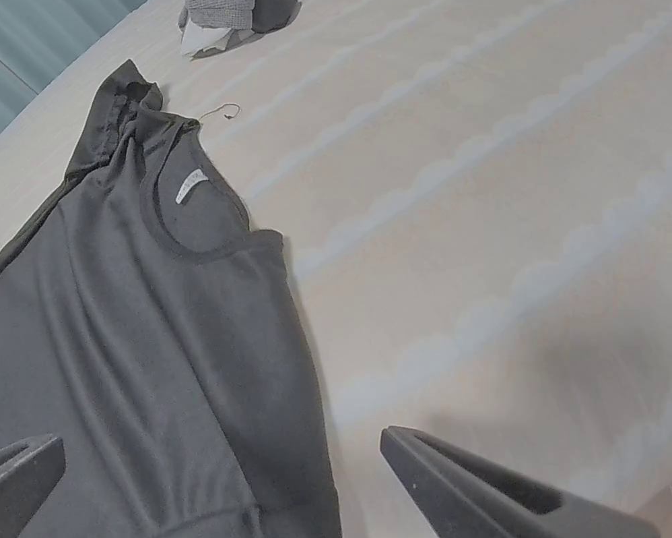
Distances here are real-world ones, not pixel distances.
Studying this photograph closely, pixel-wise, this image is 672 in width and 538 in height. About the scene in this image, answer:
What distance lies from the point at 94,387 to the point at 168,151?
0.211 meters

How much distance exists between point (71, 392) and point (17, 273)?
0.711 feet

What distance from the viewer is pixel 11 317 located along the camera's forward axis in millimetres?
242

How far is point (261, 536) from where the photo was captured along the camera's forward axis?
0.121 meters

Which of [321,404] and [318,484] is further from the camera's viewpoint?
[321,404]

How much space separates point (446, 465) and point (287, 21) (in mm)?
426

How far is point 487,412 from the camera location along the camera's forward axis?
13.1cm

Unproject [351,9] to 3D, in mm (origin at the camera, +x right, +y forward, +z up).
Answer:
(33, 311, 257)

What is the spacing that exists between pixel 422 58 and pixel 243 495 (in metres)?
0.289

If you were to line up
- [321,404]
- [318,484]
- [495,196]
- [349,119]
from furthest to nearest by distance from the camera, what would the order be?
[349,119] > [495,196] > [321,404] > [318,484]

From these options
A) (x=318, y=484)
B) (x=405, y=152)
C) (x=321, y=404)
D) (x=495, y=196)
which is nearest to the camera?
(x=318, y=484)

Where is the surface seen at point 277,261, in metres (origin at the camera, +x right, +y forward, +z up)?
(-0.030, 0.184, 0.004)

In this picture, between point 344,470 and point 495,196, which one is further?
point 495,196

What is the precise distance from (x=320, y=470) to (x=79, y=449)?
5.94 inches

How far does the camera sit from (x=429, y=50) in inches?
9.44

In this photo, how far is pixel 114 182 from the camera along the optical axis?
29.2cm

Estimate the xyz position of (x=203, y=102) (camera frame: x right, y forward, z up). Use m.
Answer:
(-0.124, 0.310, 0.169)

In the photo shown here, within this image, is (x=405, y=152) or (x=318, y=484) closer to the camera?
(x=318, y=484)

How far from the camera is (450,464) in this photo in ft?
0.253

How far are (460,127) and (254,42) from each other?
0.272 metres

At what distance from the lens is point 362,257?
0.179 meters

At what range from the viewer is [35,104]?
791 millimetres

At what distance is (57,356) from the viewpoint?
19.9 centimetres
